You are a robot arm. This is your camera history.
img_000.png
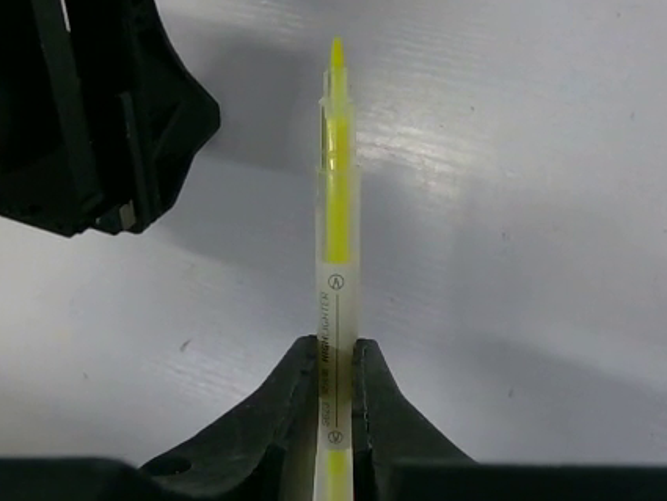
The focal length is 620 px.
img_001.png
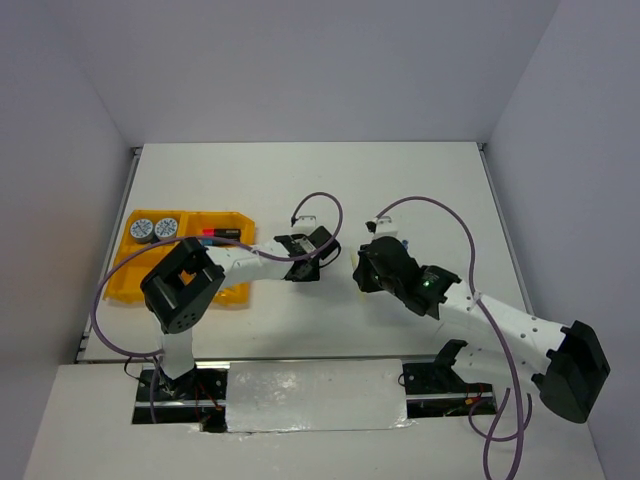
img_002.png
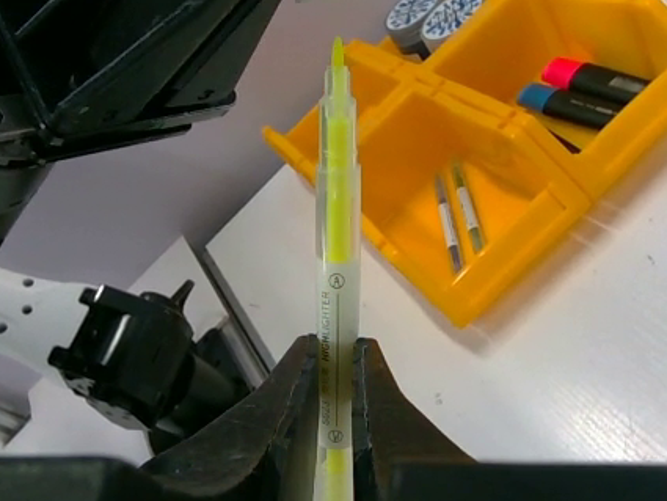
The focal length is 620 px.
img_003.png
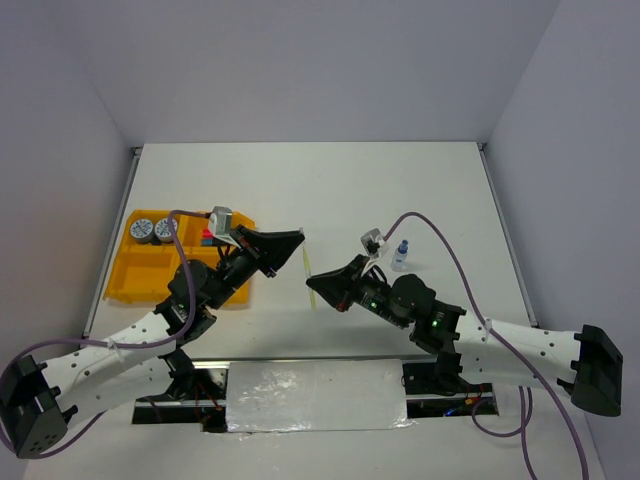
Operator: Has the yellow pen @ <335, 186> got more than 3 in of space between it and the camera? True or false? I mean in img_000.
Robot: true
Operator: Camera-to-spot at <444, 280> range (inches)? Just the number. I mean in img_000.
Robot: 9.7
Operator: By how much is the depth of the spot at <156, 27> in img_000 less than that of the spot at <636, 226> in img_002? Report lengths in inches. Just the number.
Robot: 7.6
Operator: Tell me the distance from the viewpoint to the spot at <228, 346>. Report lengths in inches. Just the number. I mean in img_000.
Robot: 10.9
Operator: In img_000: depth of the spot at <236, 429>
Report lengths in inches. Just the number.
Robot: 3.6
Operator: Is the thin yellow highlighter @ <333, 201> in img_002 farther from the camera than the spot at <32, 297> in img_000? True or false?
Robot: false
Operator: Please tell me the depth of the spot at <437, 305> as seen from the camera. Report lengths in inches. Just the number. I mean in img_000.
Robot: 9.7
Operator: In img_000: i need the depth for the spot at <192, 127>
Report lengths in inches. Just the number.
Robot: 9.8
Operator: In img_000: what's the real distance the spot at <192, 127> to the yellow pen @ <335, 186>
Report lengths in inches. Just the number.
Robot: 5.4
